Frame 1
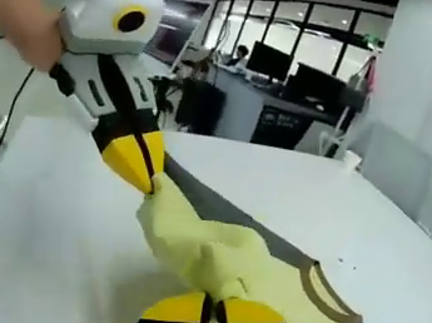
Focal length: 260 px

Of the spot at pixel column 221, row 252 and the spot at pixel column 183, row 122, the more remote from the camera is the spot at pixel column 183, row 122.
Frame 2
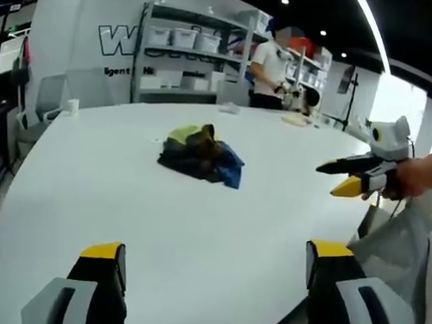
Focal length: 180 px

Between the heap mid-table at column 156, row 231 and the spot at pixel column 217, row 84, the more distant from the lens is the spot at pixel column 217, row 84.
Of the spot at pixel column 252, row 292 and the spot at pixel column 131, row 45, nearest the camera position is the spot at pixel column 252, row 292.
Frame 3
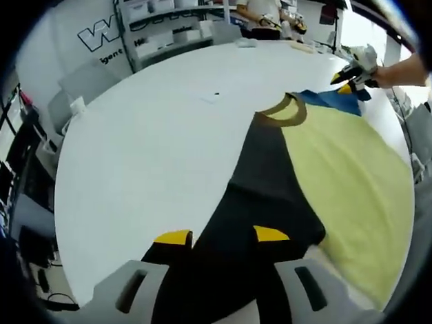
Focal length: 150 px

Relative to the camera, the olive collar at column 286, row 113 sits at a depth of 23.4cm.
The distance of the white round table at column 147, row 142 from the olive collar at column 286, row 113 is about 25.0cm.
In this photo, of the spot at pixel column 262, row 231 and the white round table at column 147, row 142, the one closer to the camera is the spot at pixel column 262, row 231.
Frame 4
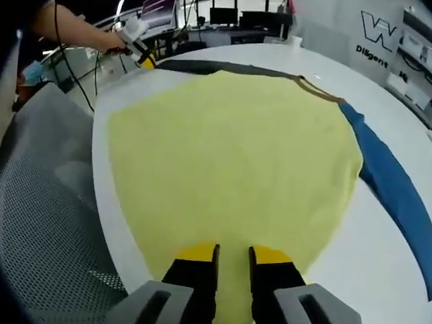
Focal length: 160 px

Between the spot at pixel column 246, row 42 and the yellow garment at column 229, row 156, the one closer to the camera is the yellow garment at column 229, row 156.
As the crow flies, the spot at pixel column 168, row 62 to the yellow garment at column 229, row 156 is 49.5cm.
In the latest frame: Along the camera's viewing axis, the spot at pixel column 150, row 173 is 17.2cm out.
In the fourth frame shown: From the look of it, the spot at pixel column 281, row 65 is 41.4cm from the camera.
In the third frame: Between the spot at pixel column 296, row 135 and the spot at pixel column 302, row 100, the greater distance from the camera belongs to the spot at pixel column 302, row 100.
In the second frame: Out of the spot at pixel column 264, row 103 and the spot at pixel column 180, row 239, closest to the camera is the spot at pixel column 180, row 239.
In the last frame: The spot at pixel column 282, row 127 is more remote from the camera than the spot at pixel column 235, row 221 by 7.7cm.
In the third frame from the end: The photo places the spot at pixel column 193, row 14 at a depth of 182.0cm.
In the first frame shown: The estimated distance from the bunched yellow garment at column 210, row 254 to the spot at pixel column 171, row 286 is 19.6cm.
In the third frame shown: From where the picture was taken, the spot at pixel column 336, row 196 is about 13.5cm away.
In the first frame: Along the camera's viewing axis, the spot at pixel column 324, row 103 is 263.8cm out.
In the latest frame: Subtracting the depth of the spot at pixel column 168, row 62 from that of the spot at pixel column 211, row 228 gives -35.4cm.
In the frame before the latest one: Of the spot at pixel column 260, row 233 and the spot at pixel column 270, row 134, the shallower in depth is the spot at pixel column 260, row 233.
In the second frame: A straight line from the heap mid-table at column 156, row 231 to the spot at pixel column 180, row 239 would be 4.6cm long.
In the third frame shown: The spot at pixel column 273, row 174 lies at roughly 16.9cm from the camera.
